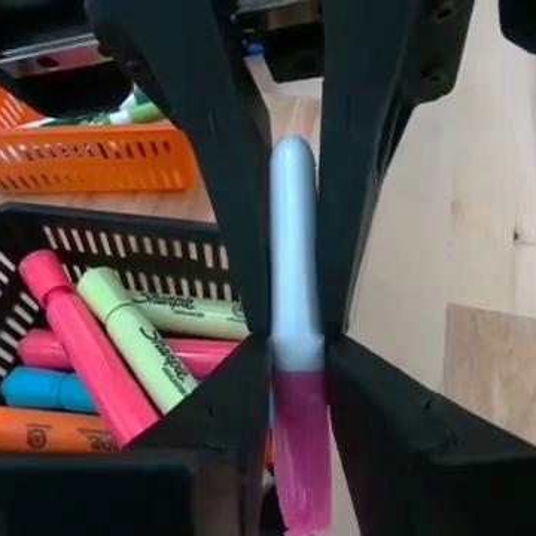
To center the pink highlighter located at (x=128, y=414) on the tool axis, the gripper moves 5.6 centimeters left and 5.2 centimeters down.
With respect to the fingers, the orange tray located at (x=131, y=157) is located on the left.
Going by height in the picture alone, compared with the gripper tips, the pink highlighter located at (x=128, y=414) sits lower.
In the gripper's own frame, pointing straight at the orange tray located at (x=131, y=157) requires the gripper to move up.
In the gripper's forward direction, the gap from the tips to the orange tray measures 16.6 centimeters.
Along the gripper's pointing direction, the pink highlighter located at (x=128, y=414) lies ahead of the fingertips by 4.9 centimeters.
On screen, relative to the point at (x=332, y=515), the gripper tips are higher.
